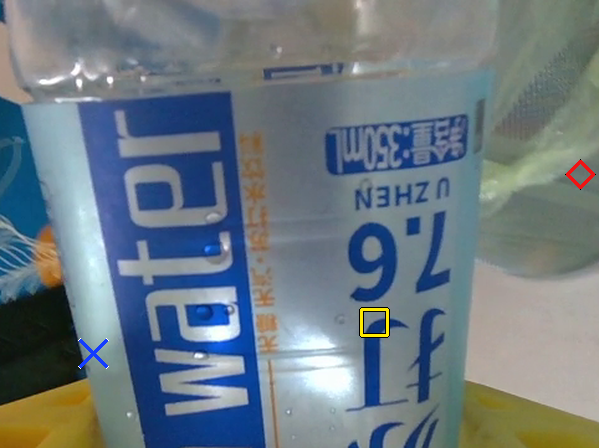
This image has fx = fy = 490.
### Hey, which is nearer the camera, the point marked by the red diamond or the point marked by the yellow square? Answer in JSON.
{"answer": "point marked by the yellow square"}

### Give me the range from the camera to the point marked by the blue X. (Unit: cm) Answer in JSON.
{"answer_cm": 6.5}

